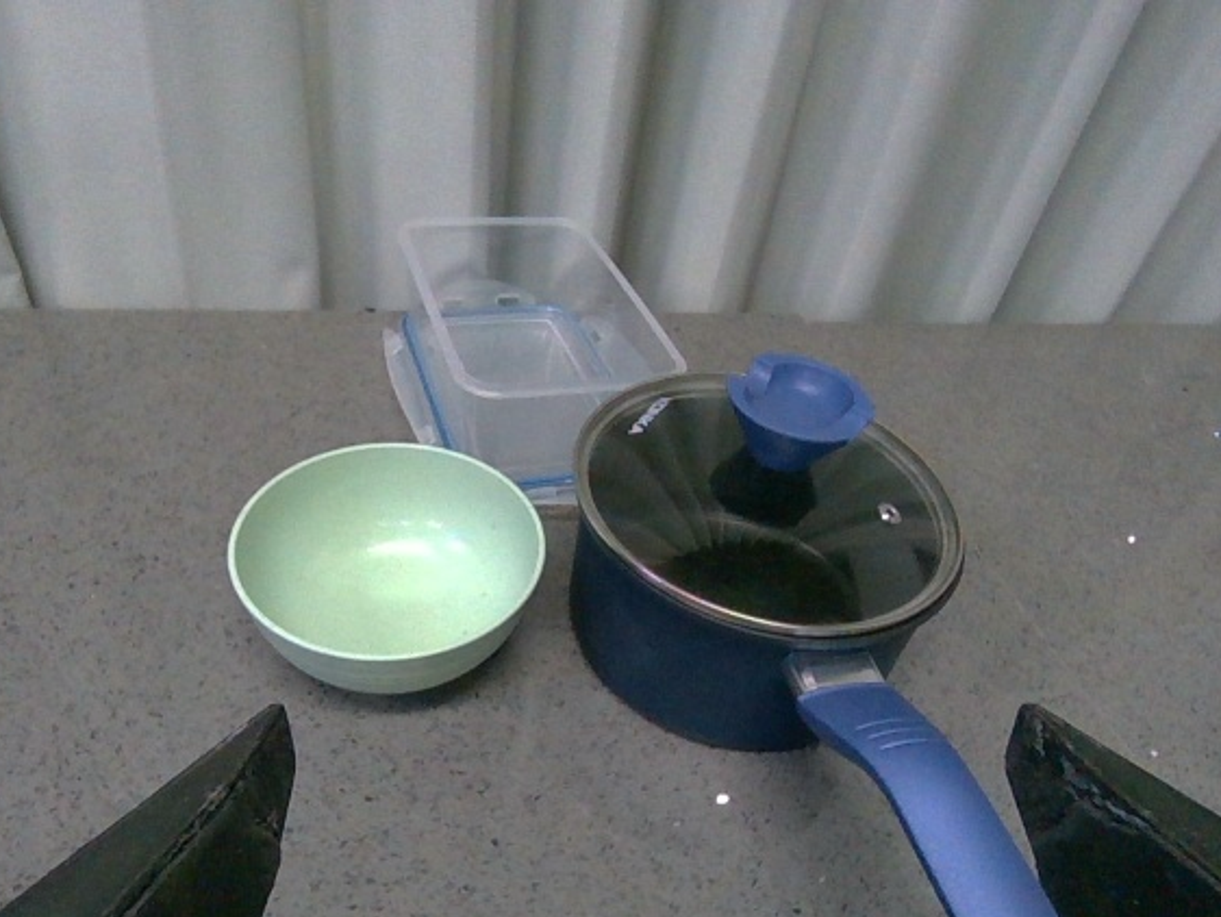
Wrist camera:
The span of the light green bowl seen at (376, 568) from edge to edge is 13 cm.
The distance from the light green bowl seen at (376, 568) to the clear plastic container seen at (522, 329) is 29 cm.
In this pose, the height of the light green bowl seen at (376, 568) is 6 cm.
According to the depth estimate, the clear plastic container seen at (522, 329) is 65 cm from the camera.
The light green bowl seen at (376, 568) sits 42 cm from the camera.
